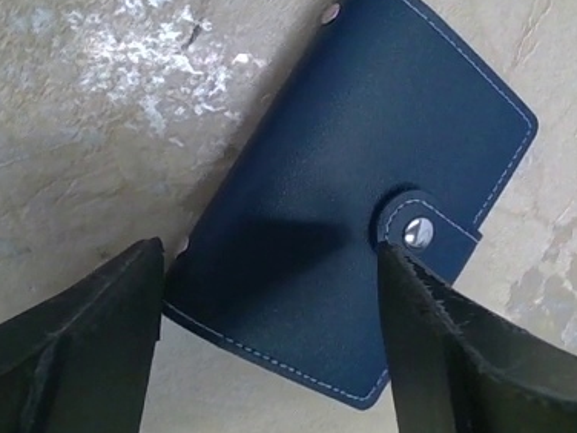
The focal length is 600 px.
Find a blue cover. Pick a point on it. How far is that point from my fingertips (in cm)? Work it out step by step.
Where the fingertips would meet: at (268, 256), depth ≈ 14.8 cm
Blue cover: at (392, 128), depth ≈ 15.3 cm
Ahead = object depth - fingertip depth = 15.3 - 14.8 = 0.5 cm
Right of the fingertips ≈ 3.1 cm
Down from the fingertips ≈ -3.2 cm
Total distance = √(ahead² + right² + down²) = √(0.5² + 3.1² + (-3.2)²) = 4.5 cm
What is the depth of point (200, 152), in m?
0.159
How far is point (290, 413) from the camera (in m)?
0.186
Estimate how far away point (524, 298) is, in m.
0.222
